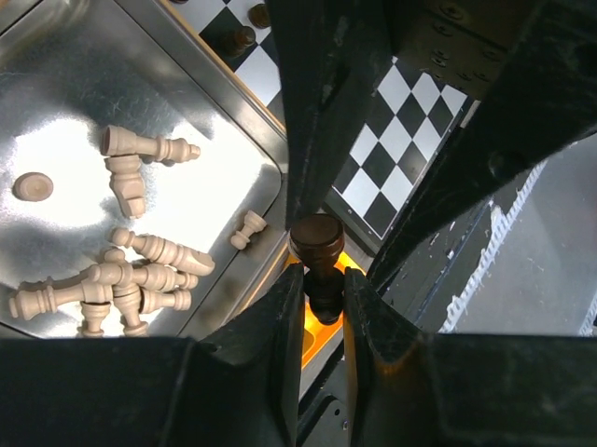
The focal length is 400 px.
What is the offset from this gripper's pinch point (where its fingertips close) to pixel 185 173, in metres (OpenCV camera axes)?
(-0.083, -0.052, 0.128)

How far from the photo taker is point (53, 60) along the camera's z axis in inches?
9.15

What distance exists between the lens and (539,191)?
0.56 m

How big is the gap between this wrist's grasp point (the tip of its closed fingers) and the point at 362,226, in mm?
212

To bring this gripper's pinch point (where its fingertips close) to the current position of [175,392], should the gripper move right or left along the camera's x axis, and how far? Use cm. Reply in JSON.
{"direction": "left", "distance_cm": 1.8}

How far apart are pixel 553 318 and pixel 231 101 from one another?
0.62 meters

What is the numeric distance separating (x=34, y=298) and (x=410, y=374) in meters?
0.25

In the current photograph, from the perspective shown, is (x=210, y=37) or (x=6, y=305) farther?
(x=210, y=37)

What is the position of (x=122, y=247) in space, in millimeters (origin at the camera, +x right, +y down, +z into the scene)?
(-109, 15, 260)

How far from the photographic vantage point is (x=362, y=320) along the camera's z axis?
0.298 ft

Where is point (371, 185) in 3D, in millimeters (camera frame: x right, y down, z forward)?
(66, -34, 356)

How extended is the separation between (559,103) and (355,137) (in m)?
0.08

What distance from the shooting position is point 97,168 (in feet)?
0.82

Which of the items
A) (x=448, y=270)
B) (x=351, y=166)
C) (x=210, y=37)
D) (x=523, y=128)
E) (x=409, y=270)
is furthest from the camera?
(x=448, y=270)

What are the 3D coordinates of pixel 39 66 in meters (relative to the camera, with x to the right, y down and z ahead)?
(-0.141, -0.086, 0.229)

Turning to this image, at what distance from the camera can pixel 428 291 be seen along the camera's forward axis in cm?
44.0

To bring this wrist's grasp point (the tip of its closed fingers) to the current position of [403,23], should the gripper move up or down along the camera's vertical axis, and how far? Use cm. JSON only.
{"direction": "up", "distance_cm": 7.6}

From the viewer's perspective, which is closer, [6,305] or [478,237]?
[6,305]

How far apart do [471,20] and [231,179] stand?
8.76 inches

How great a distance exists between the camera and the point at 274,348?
74 mm

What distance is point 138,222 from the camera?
0.27 meters

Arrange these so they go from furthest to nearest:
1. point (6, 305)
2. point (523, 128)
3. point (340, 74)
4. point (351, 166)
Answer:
1. point (351, 166)
2. point (6, 305)
3. point (340, 74)
4. point (523, 128)

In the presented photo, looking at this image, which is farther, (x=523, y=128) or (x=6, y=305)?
(x=6, y=305)

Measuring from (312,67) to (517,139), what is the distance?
5.2 centimetres

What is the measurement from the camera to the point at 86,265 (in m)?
0.25

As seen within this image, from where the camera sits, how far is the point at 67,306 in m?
0.25

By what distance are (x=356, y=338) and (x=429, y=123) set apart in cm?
35.3
